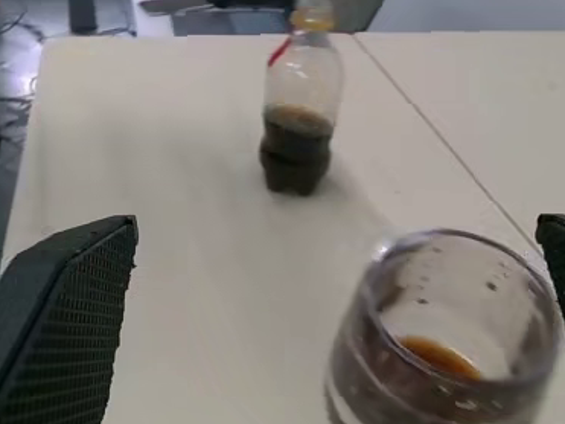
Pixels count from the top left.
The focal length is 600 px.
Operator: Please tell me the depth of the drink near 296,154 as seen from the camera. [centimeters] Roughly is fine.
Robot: Along the camera's viewing axis, the drink near 296,154 is 46 centimeters out.
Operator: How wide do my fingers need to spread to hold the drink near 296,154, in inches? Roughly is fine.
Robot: The breadth of the drink near 296,154 is about 2 inches.
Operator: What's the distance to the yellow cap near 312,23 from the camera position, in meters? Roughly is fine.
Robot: The depth of the yellow cap near 312,23 is 0.43 meters.
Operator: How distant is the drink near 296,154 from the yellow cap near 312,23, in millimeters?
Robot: Between the yellow cap near 312,23 and the drink near 296,154, the distance is 98 millimeters.
